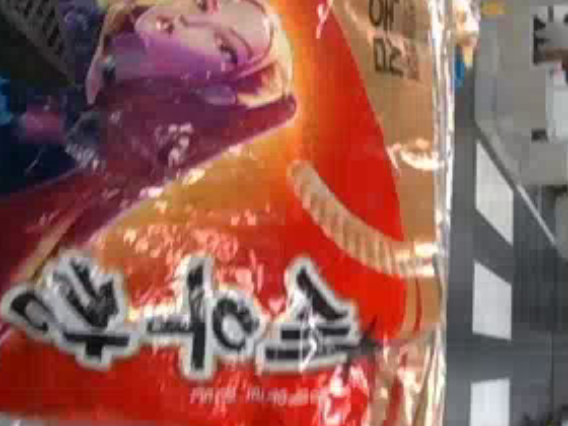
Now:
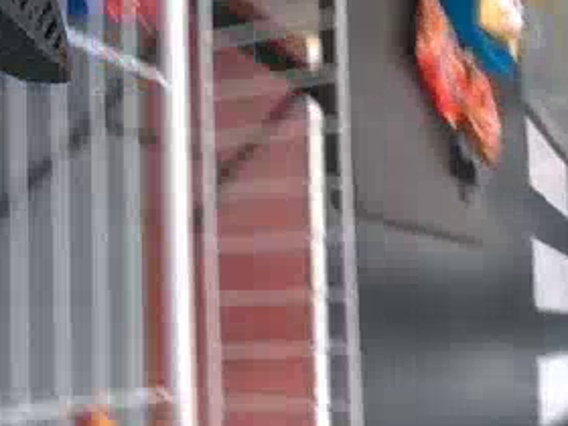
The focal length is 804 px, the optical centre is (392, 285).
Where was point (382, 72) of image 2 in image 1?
hidden
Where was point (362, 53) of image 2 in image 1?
hidden
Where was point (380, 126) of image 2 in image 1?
hidden
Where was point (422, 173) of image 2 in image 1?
hidden
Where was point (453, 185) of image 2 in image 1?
hidden
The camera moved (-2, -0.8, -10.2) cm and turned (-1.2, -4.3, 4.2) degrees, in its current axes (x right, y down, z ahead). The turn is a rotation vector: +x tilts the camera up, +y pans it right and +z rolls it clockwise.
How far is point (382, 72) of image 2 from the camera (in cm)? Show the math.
In image 1: hidden, so can't triangulate
Depth ~ 121.3 cm
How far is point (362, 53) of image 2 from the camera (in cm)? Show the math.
In image 1: hidden, so can't triangulate
Depth ~ 115.5 cm
